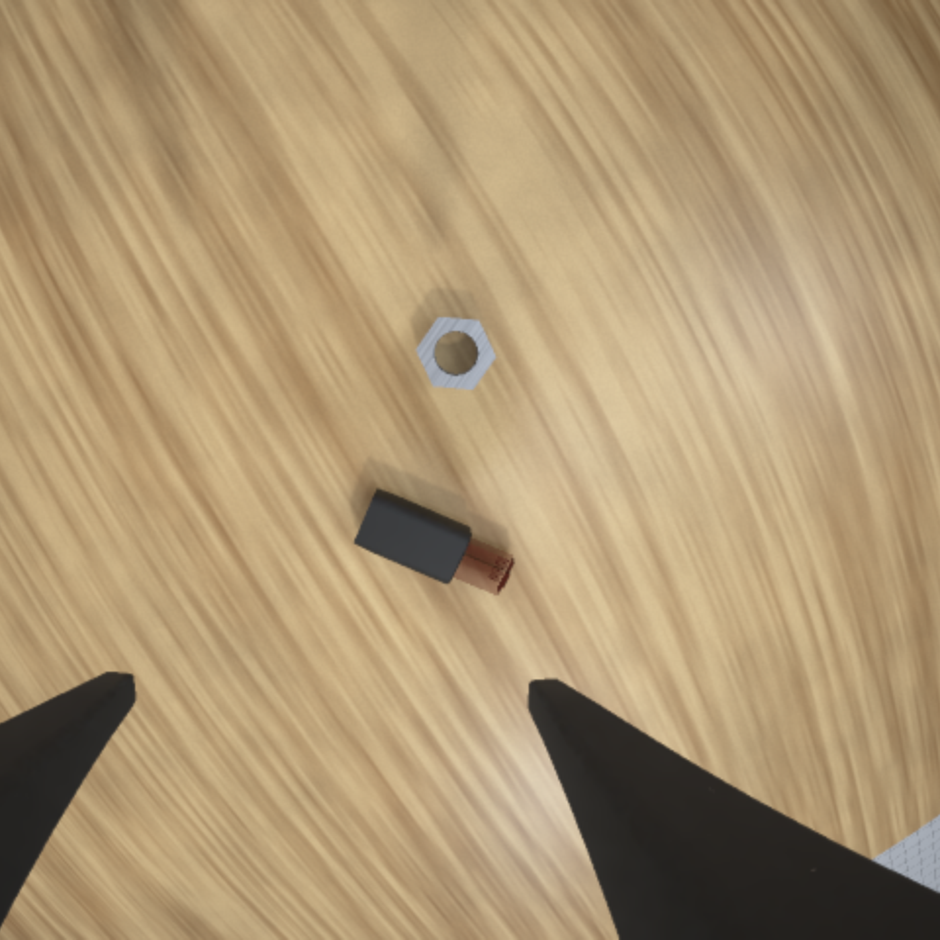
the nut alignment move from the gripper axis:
Right 0.03 m, up 0.05 m
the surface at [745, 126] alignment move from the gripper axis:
Right 0.12 m, up 0.13 m
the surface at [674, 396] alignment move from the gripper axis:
Right 0.10 m, up 0.05 m
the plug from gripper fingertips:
0.09 m
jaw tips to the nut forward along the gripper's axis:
0.09 m
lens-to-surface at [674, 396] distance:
0.19 m
